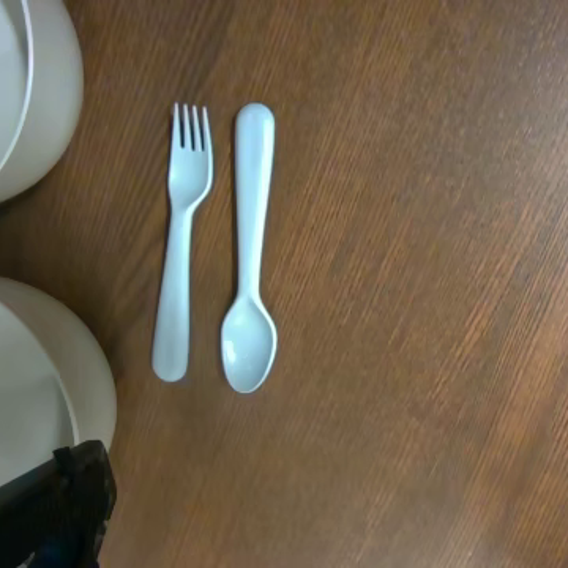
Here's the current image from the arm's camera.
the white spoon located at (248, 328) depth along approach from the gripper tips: 18.5 cm
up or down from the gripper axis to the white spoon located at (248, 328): down
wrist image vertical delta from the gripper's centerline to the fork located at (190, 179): up: 0.4 cm
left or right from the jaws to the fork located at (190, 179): left
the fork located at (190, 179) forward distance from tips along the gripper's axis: 21.3 cm
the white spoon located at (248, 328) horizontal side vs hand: left
